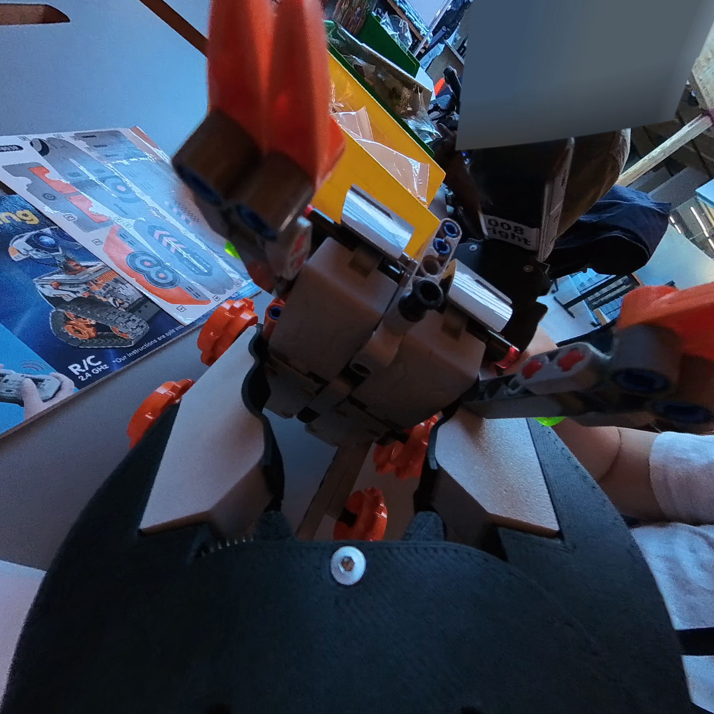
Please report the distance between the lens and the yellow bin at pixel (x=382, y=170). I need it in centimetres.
It's 30.6cm away.
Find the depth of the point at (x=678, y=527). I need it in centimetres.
29.8cm.
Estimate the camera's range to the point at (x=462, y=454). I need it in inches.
I'd say 2.9in.
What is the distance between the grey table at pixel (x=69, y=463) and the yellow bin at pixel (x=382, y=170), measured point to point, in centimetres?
Just about 33.4cm.
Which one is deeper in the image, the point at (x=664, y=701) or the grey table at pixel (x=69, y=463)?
The grey table at pixel (x=69, y=463) sits farther back.
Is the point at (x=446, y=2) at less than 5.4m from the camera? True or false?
True.
